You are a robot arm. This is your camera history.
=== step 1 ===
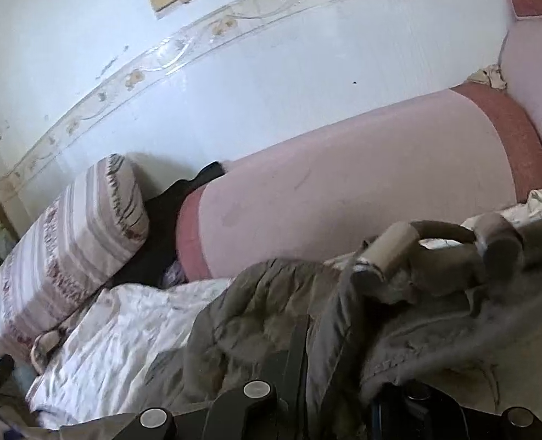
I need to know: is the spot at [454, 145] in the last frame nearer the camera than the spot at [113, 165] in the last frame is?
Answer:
Yep.
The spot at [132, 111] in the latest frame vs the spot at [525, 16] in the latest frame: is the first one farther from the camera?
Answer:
Yep.
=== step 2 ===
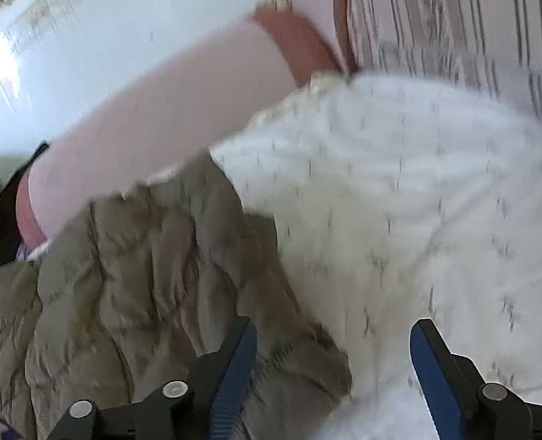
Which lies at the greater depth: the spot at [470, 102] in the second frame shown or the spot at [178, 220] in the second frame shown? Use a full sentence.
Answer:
In terms of distance to the camera, between the spot at [470, 102] in the second frame shown and the spot at [178, 220] in the second frame shown the larger belongs to the spot at [470, 102] in the second frame shown.
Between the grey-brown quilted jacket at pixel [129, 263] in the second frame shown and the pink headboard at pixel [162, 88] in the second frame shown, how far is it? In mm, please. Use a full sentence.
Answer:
Measured in 3D, the distance from the pink headboard at pixel [162, 88] in the second frame shown to the grey-brown quilted jacket at pixel [129, 263] in the second frame shown is 485 mm.
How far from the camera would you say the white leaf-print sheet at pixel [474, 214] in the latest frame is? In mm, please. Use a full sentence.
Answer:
Relative to the camera, the white leaf-print sheet at pixel [474, 214] in the latest frame sits at a depth of 240 mm.
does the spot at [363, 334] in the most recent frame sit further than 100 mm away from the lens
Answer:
Yep.
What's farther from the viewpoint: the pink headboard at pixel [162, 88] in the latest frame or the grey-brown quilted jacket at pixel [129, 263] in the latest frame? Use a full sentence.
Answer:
Between the pink headboard at pixel [162, 88] in the latest frame and the grey-brown quilted jacket at pixel [129, 263] in the latest frame, the more distant from the lens is the pink headboard.
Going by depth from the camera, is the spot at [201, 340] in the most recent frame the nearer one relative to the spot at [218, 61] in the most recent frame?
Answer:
Yep.
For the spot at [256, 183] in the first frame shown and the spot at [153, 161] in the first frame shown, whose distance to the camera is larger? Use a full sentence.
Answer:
Comparing the spot at [153, 161] in the first frame shown and the spot at [256, 183] in the first frame shown, the more distant object is the spot at [153, 161] in the first frame shown.
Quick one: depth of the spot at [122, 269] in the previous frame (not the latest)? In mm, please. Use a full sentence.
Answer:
The distance from the camera to the spot at [122, 269] in the previous frame (not the latest) is 814 mm.
